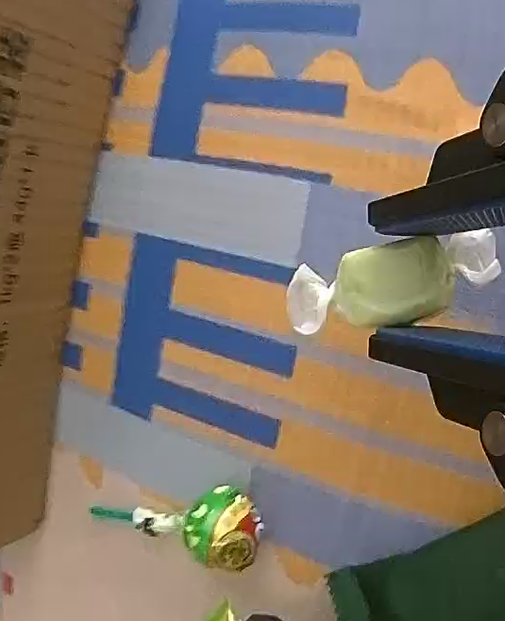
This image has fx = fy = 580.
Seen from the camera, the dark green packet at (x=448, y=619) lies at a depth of 13.7 cm.
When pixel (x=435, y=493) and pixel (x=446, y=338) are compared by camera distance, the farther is pixel (x=435, y=493).
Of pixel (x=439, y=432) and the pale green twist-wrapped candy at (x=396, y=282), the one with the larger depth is pixel (x=439, y=432).
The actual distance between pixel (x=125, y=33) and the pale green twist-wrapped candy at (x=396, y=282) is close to 13.1 cm.
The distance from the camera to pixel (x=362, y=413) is 16.1 cm.
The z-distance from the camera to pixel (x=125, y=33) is 18.1 cm.
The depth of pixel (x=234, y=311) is 17.6 cm.
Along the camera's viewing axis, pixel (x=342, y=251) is 16.0 cm out.
